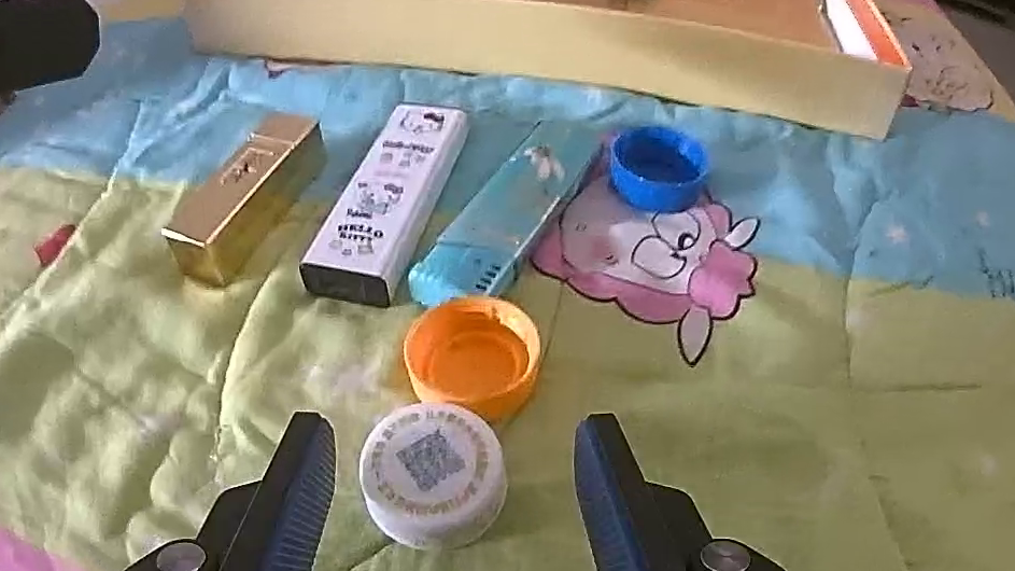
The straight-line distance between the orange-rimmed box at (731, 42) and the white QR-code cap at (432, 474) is 17.8 cm.
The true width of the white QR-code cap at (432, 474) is 2.9 cm.
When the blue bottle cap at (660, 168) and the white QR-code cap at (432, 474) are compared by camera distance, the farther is the blue bottle cap.
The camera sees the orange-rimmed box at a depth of 21.3 cm.
